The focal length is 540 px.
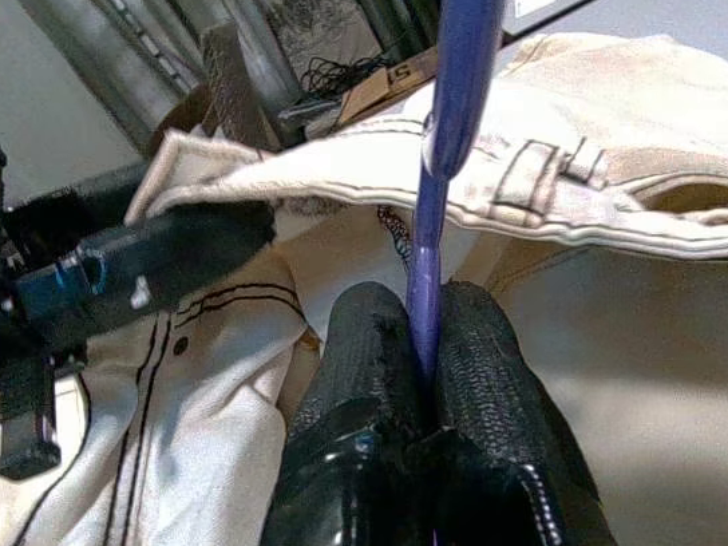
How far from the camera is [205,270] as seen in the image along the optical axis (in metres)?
0.155

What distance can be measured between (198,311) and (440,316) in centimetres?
14.7

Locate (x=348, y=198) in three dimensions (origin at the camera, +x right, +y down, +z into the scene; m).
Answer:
(-0.003, -0.016, 0.118)

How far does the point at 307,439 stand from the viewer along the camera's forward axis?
2.48 inches

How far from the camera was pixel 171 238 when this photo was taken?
14.7cm

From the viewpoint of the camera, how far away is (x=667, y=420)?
15.9cm

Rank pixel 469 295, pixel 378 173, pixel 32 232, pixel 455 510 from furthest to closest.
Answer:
pixel 32 232, pixel 378 173, pixel 469 295, pixel 455 510

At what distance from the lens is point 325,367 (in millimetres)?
73

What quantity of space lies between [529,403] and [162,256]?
115 mm

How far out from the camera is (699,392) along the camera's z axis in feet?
0.527

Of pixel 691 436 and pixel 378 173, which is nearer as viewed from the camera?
pixel 378 173

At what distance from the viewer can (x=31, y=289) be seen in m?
0.149

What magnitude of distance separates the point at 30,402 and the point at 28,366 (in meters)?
0.012

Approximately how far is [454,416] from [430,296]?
0.062ft

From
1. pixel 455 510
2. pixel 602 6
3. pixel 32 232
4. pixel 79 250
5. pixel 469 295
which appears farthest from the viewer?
pixel 602 6

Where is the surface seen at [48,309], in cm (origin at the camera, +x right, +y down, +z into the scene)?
(-8.7, 1.0, 15.0)

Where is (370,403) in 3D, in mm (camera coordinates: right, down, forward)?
(1, 15, 63)

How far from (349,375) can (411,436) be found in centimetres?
1.1

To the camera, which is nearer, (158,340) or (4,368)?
(4,368)

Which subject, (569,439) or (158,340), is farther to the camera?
(158,340)

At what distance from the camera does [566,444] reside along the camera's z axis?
0.062m

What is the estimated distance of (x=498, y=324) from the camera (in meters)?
0.079
